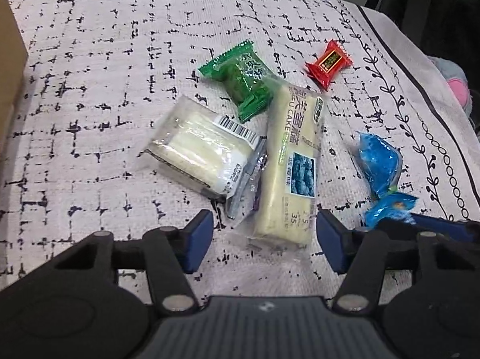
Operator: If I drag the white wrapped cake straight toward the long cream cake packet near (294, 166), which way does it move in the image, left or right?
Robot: right
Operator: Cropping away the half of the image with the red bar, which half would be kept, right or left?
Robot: left
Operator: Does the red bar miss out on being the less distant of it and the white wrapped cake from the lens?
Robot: yes
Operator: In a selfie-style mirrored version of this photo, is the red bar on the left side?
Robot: yes
